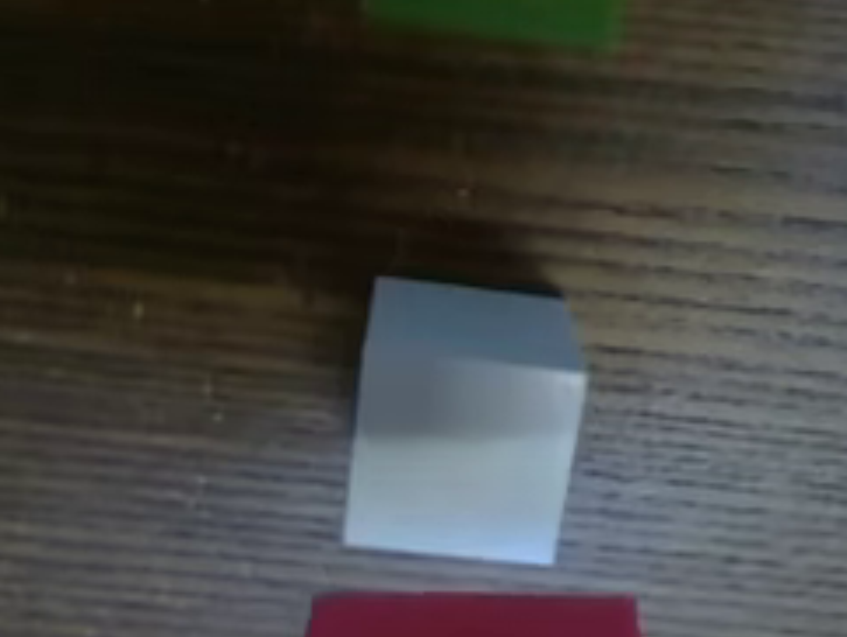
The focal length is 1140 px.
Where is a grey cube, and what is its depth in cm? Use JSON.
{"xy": [474, 376], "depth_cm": 13.2}
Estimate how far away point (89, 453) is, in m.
0.16
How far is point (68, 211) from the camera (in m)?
0.15
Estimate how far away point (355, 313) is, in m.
0.15
